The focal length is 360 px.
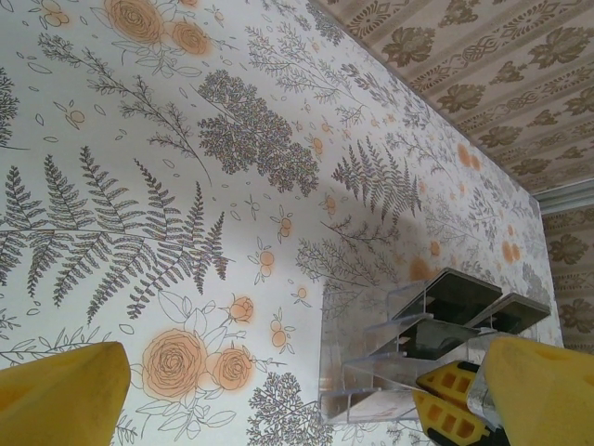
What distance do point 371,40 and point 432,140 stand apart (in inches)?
6.42

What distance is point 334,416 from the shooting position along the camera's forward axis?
28.6 cm

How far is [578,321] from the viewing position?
72.4 cm

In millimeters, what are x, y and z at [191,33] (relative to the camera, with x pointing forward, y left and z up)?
(285, 86, 151)

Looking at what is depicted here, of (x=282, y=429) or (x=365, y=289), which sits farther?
(x=365, y=289)

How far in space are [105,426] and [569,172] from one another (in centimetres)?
89.9

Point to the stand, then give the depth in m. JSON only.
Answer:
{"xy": [418, 339], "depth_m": 0.255}

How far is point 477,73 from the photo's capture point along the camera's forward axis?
522mm

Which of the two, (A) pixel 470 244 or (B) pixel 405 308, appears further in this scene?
(A) pixel 470 244

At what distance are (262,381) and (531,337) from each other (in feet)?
1.708

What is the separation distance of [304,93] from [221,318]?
231 millimetres

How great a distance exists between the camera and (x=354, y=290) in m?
0.339

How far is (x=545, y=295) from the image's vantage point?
2.227ft

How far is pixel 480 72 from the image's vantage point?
1.706 ft

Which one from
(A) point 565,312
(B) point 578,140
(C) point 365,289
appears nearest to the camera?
(C) point 365,289

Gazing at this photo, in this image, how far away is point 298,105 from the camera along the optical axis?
0.348 m

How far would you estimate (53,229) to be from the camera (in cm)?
19.5

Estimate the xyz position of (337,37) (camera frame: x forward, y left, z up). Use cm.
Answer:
(41.9, -4.3, 21.7)
